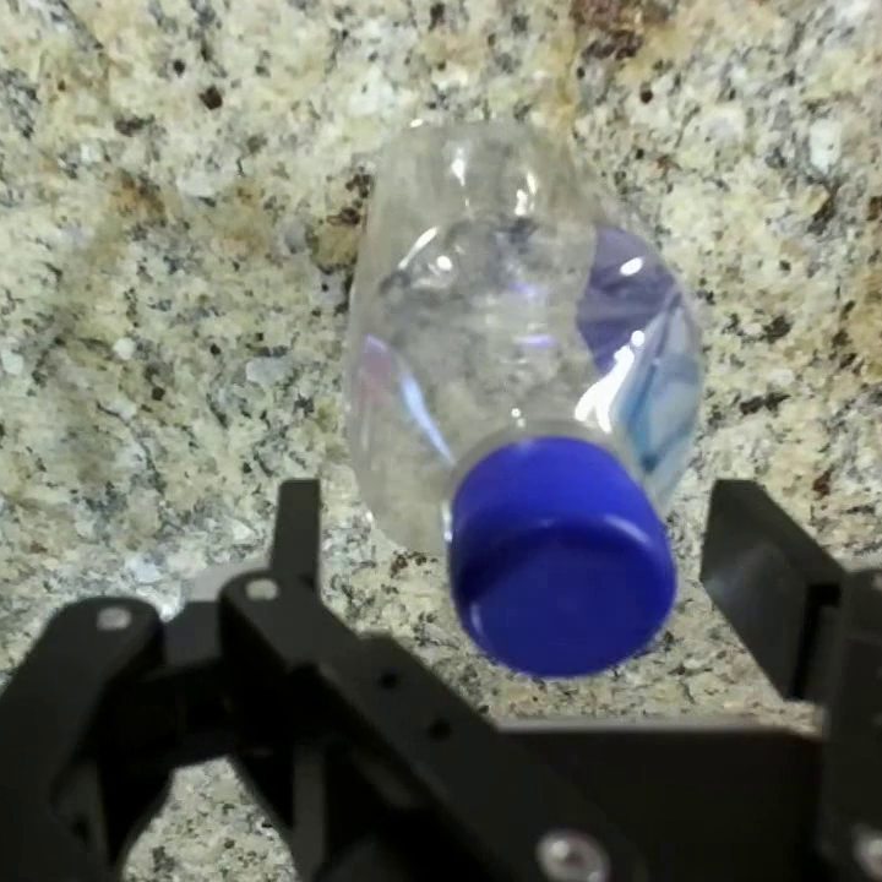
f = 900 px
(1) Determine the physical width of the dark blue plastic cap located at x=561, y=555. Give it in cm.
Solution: 3
